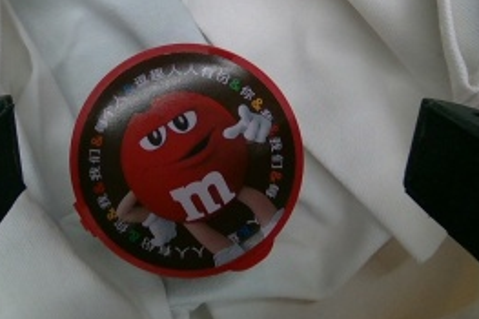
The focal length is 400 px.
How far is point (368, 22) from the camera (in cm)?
16.4
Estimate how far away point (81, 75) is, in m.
0.186
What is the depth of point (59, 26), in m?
0.187
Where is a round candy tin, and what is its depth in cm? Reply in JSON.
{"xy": [186, 159], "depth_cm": 10.4}
